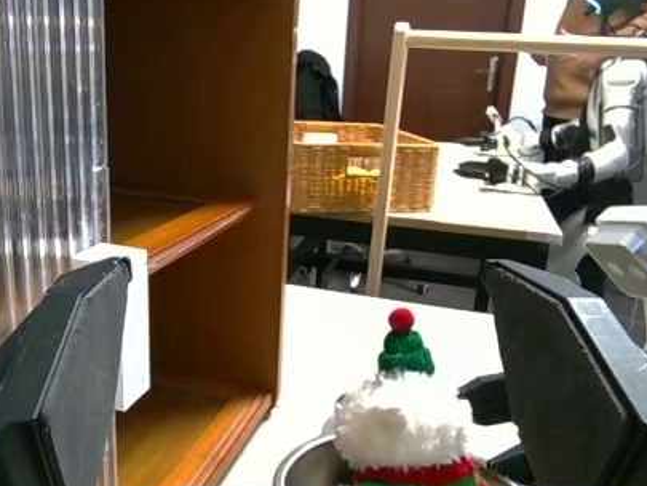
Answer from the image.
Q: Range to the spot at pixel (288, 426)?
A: 19.3in
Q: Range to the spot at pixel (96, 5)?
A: 9.3in
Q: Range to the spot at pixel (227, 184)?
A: 18.6in
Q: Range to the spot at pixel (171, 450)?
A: 17.1in
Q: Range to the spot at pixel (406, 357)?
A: 14.1in
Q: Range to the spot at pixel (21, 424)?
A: 2.6in
